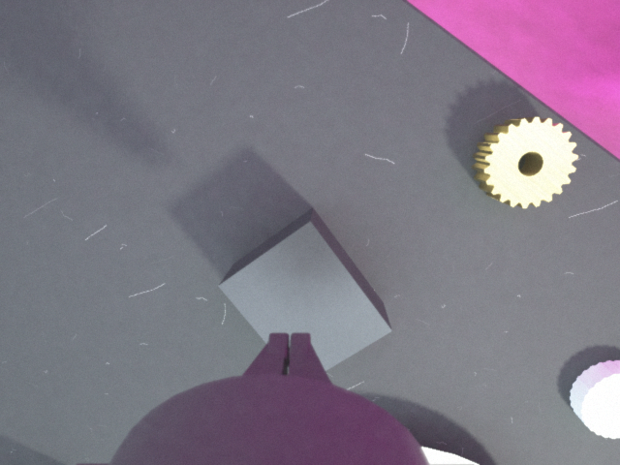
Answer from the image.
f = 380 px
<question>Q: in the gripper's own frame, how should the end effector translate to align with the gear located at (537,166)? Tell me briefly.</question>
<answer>Translate 0.119 meters to the right and 0.066 meters up.</answer>
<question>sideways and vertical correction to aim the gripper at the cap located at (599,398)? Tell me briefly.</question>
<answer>Shift 0.174 meters to the right and 0.067 meters down.</answer>
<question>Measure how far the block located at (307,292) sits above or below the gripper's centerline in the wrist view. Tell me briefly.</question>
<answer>It's 0.006 meters up.</answer>
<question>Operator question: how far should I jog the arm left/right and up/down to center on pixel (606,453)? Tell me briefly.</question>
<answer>It needs 0.197 meters to the right and 0.117 meters down.</answer>
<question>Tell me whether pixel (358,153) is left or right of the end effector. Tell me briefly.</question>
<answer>It's right for pixel (358,153).</answer>
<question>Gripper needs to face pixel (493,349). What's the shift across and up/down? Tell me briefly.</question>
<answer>0.117 meters to the right and 0.044 meters down.</answer>
